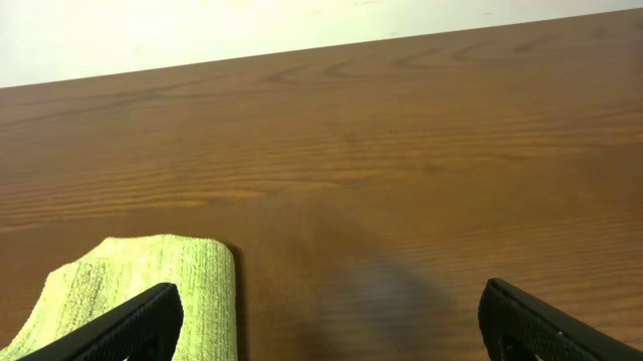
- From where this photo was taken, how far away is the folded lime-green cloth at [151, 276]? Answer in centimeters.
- approximately 22 centimeters
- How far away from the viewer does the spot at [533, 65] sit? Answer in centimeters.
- approximately 47 centimeters
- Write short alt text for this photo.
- A robot gripper's two dark fingers above a brown wooden surface with a pale green cloth at the lower left.
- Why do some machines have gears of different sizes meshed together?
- Different gear sizes let a machine trade turning speed for turning force, or the other way around.
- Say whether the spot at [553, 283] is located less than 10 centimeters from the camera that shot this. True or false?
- false
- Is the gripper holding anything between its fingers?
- No, nothing is held between them.
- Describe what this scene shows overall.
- A brown wood-grain surface fills most of the view, with a pale strip beyond its far edge. A pale yellow-green cloth lies at the lower left, and two dark gripper fingers reach in from the bottom corners.
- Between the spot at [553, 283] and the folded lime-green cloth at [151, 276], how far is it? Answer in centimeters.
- approximately 29 centimeters
